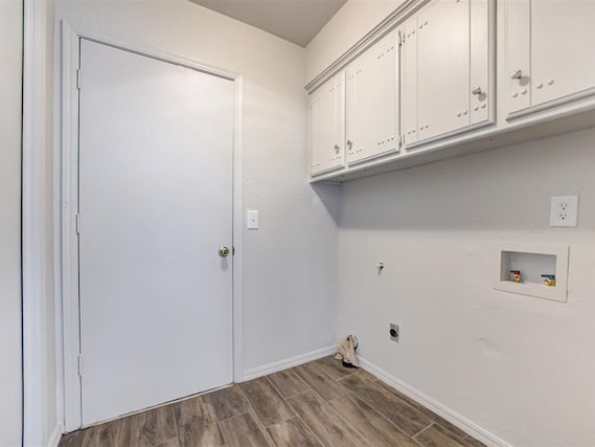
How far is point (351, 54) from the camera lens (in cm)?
171

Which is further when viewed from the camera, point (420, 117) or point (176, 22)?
point (176, 22)

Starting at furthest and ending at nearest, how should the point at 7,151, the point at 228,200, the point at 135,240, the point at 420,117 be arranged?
1. the point at 228,200
2. the point at 135,240
3. the point at 420,117
4. the point at 7,151

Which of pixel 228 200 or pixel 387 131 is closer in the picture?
pixel 387 131

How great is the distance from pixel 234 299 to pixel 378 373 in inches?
45.5

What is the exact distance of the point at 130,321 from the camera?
155cm

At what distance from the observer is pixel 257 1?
1725mm

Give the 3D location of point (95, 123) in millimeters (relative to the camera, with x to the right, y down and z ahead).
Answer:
(-1113, -554, 1461)

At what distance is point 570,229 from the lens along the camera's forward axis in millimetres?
1088

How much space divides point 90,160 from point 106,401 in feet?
4.41

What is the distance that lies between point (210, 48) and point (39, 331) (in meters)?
1.85

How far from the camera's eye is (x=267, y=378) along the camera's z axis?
192cm

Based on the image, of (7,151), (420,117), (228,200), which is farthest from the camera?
(228,200)

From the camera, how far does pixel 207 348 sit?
1.77 m

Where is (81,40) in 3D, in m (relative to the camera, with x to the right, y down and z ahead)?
(-1.17, -0.99, 1.43)

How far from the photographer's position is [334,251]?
7.57 ft

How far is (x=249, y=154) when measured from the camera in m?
1.92

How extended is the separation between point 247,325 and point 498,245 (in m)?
1.60

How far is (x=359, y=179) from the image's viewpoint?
2116 millimetres

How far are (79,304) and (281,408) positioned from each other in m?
1.29

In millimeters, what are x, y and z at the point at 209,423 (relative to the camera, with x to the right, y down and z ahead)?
(-491, 1116, 1484)

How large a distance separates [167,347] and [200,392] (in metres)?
0.39

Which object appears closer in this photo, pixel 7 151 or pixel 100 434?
pixel 7 151
